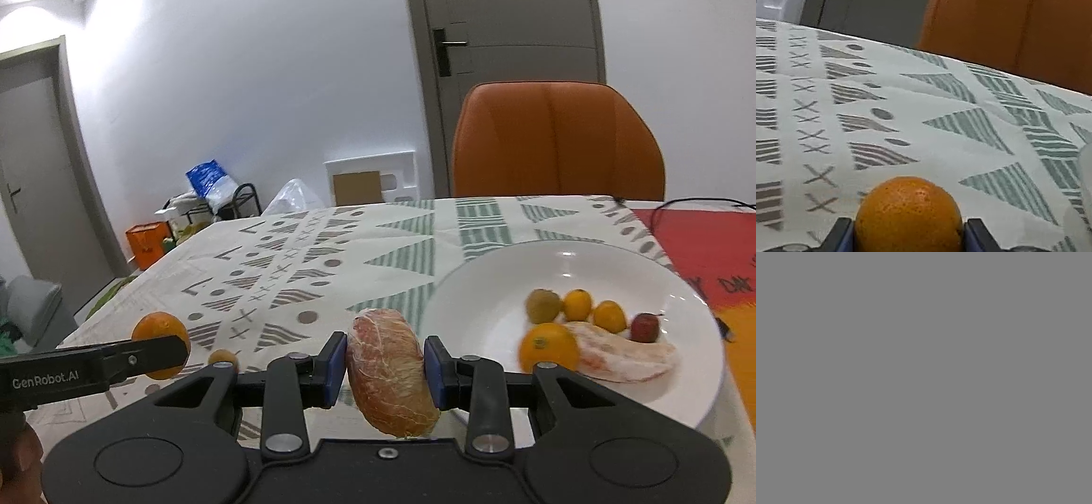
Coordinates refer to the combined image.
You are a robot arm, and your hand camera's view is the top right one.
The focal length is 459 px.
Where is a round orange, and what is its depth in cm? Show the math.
Location: (906, 237)
Edge pixels: (855, 237), (961, 237)
Size in pixels = 961 − 855 = 106 px
Physical size ≈ 3.3 cm
Distance = focal length × physical size ÷ size in pixels = 459 × 3.3 ÷ 106 = 14.3 cm
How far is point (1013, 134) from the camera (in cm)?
41.9
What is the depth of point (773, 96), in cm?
35.1
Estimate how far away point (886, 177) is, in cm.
29.5
